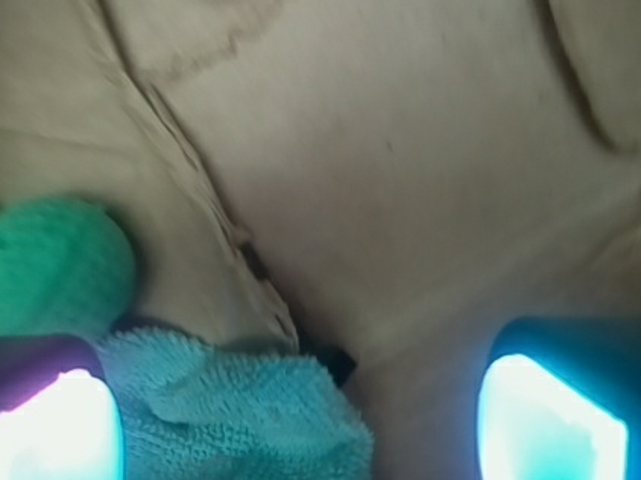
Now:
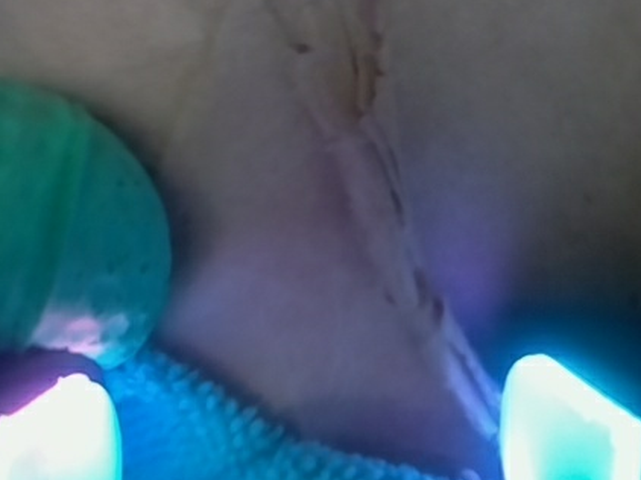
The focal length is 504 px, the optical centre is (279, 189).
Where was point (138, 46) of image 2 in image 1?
[111, 178]
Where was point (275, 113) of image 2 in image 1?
[173, 191]
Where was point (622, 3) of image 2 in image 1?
[298, 109]
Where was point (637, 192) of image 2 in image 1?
[336, 181]
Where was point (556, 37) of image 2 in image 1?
[276, 130]
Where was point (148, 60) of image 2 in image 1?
[116, 183]
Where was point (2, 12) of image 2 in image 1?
[50, 179]
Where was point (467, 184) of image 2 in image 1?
[261, 198]
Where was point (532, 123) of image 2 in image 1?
[279, 166]
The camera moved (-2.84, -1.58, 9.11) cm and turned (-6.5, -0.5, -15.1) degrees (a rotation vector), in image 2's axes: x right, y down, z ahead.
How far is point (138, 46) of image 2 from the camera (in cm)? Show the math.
Same point in image 1: (111, 178)
Lens distortion: small
With the camera's turn undone = (111, 178) rotated by (6.5, 0.5, 15.1) degrees = (130, 78)
Shift in y = 78 − 46 = 32 px
Pixels from centre = 78 − 189 = -111 px
Depth = (focal length × move down − pixels from centre × move ahead) / shift = (504 × (-1.58) − (-111) × 9.11) / 32 = (-796.32 − (-1011.21)) / 32 = 214.89 / 32 = 6.7 cm
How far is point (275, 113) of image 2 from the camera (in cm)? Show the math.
Same point in image 1: (173, 191)
Lens distortion: small
With the camera's turn undone = (173, 191) rotated by (6.5, 0.5, 15.1) degrees = (187, 107)
Shift in x = 187 − 275 = -88 px
Pixels from centre = 187 − 279 = -92 px
Depth = (focal length × move right − pixels from centre × move ahead) / shift = (504 × (-2.84) − (-92) × 9.11) / (-88) = (-1431.36 − (-838.12)) / (-88) = -593.24 / (-88) = 6.7 cm
